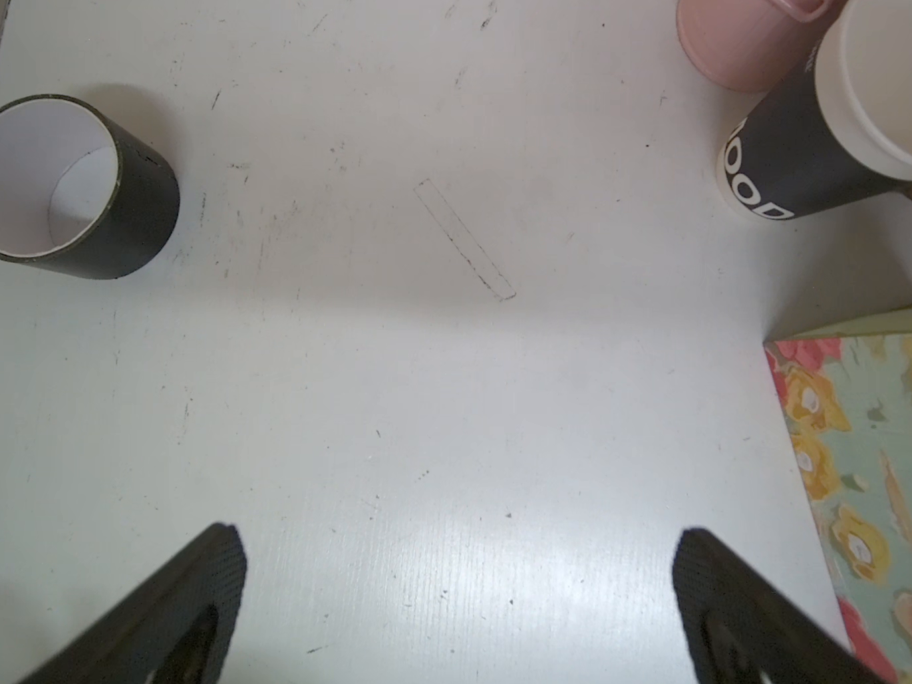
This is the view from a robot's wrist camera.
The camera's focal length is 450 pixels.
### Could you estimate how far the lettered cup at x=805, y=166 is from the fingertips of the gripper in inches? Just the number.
9.4

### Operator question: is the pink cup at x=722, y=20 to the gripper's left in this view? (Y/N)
N.

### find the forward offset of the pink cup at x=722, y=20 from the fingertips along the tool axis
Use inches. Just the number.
9.5

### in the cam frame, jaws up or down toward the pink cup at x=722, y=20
up

